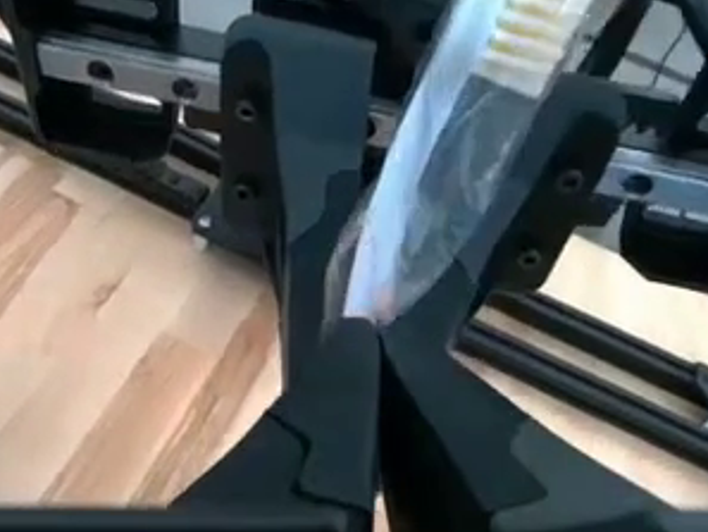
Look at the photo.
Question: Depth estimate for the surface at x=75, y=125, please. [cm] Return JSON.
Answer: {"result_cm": 19}

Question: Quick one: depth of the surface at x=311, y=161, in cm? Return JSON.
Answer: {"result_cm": 14}

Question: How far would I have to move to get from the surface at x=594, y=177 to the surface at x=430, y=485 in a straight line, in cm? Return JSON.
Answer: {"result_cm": 9}

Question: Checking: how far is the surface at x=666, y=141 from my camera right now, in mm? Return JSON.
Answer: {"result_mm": 166}

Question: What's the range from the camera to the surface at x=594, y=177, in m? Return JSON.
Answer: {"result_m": 0.15}

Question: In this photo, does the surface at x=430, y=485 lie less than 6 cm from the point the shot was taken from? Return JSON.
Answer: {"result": false}

